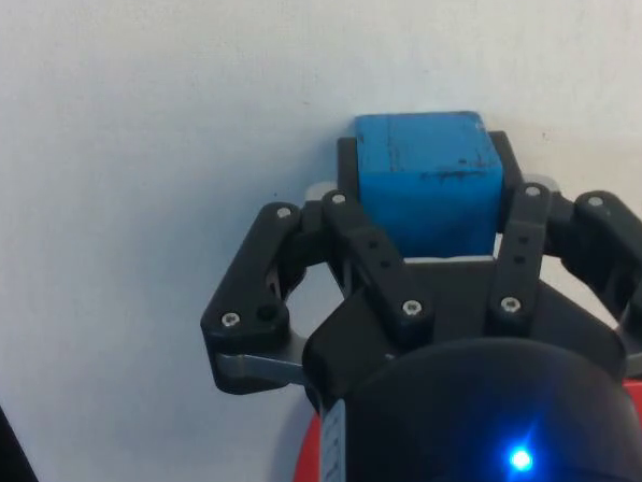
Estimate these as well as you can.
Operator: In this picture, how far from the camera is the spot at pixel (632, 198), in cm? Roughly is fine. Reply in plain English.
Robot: 29 centimeters.
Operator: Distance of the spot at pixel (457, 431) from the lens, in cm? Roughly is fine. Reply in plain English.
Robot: About 10 centimeters from the camera.
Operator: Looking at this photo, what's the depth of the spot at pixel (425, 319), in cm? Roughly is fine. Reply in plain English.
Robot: The depth is 13 centimeters.
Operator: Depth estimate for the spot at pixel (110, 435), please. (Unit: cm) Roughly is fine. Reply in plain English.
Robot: Around 37 centimeters.
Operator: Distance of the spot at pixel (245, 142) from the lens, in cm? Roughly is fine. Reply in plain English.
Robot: I'd estimate 27 centimeters.
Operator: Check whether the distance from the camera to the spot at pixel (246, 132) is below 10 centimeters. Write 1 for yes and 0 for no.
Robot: 0
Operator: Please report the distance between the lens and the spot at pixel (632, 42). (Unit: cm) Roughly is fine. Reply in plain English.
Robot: 25 centimeters from the camera.
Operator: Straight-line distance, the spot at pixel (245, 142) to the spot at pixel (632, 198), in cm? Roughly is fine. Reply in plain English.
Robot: Around 17 centimeters, point to point.
